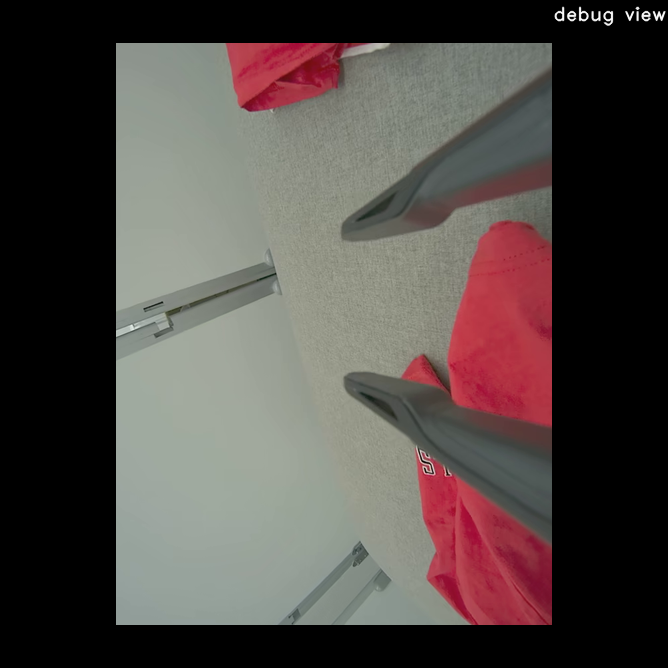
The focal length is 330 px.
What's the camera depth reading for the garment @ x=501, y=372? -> The depth of the garment @ x=501, y=372 is 18.3 cm.
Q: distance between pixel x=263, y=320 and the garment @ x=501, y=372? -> The distance separating pixel x=263, y=320 and the garment @ x=501, y=372 is roughly 63.5 cm.
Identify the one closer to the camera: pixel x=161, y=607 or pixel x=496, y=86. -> For pixel x=161, y=607 versus pixel x=496, y=86, closer to the camera is pixel x=496, y=86.
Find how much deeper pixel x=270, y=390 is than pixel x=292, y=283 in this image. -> Pixel x=270, y=390 is more remote from the camera than pixel x=292, y=283 by 40.2 cm.
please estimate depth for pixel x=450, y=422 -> The camera sees pixel x=450, y=422 at a depth of 7.5 cm.
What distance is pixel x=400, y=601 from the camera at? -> In this image, the depth of pixel x=400, y=601 is roughly 103.9 cm.
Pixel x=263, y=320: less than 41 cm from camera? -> No.
